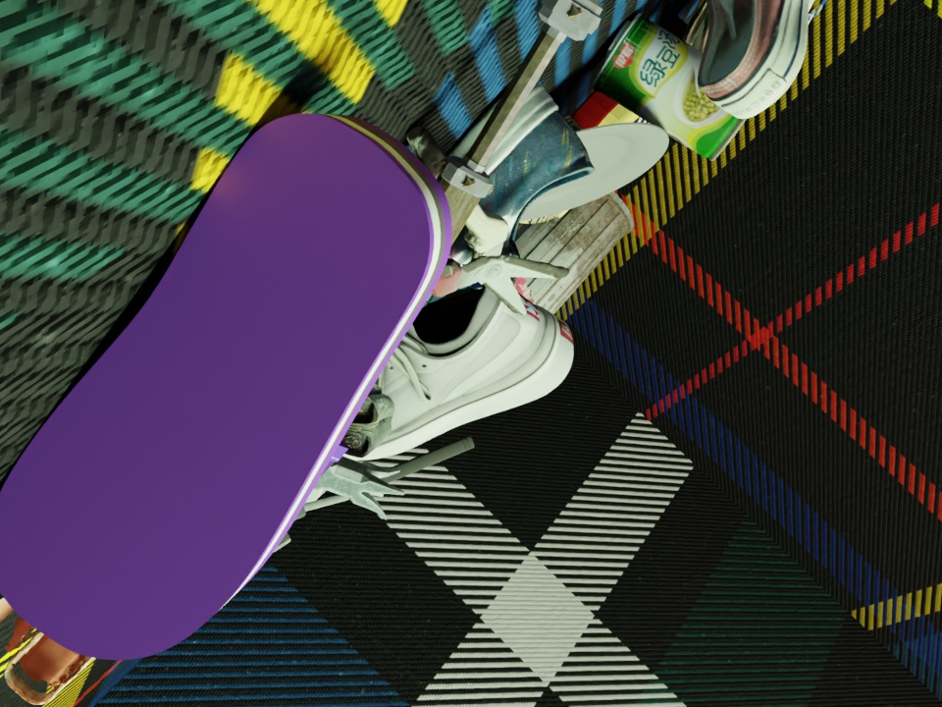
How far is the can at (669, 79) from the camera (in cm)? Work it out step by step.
Opposite edges: (610, 45), (739, 127)
Physical span ≈ 12.4 cm
Apparent span = sqrt((739 - 610)^2 + (127 - 45)^2) = 153 px
Focal length ≈ 900 px
Distance = focal length * physical span / apparent span = 900 * 12.4 / 153 = 72.9 cm
